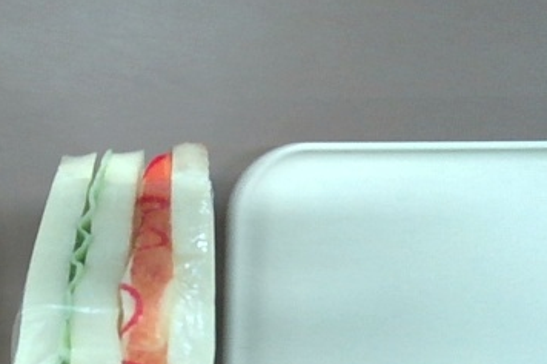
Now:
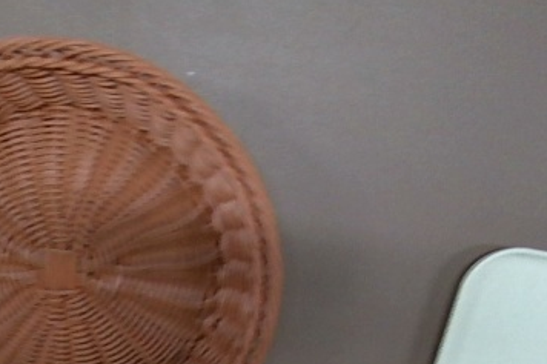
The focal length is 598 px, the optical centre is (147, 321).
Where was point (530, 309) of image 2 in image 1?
[337, 228]
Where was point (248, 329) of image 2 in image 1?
out of view
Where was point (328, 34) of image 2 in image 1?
out of view
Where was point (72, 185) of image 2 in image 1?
out of view
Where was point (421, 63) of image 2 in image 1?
out of view
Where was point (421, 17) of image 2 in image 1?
out of view
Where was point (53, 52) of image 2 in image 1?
out of view
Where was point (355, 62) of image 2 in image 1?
out of view
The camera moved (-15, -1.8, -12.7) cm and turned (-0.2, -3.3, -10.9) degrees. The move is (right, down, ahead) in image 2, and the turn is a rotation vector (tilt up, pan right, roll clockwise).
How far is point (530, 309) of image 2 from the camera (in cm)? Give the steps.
Match in image 1: (337, 228)
Lens distortion: small
With the camera's turn undone = (337, 228) rotated by (0.2, 3.3, 10.9) degrees = (390, 266)
Disparity in x = 390 - 530 = -140 px
Pixels from centre = 390 - 147 = 243 px
Depth = (focal length * move right - pixels from centre * move ahead) / disparity = (598 * (-15) - 243 * (-12.7)) / (-140) = (-8970 - (-3086.1)) / (-140) = -5883.9 / (-140) = 42.0 cm
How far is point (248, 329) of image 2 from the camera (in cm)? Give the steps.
Match in image 1: out of view, so can't triangulate
Depth by eye: about 38.5 cm
